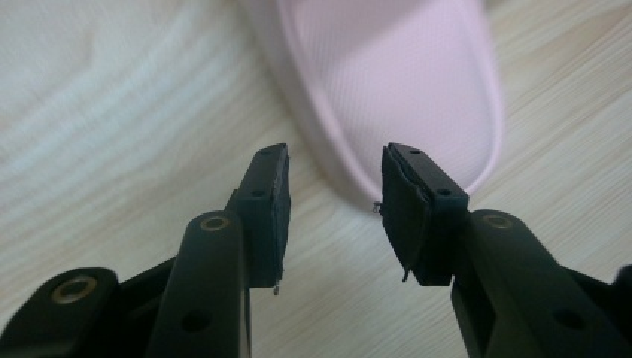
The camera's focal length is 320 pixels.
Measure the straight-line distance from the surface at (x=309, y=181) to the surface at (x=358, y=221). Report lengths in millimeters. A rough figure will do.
32mm.
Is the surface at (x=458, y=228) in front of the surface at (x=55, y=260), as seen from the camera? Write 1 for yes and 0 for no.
1
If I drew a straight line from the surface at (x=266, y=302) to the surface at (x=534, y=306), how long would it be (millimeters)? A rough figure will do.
129mm.
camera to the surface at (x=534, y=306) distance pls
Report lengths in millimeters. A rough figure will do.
52mm.
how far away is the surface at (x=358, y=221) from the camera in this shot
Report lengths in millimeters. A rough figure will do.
163mm.
